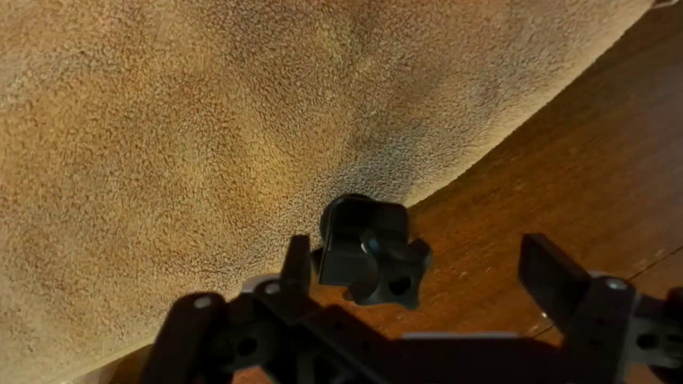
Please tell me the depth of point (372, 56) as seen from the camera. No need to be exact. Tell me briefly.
That's 258 mm.

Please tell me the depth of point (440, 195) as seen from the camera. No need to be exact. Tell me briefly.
That's 299 mm.

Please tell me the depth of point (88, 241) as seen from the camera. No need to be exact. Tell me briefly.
That's 245 mm.

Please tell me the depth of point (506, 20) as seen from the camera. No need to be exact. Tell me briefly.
That's 271 mm.

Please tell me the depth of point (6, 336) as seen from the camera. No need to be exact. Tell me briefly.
That's 250 mm.

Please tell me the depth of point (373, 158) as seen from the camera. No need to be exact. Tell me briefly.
That's 274 mm.

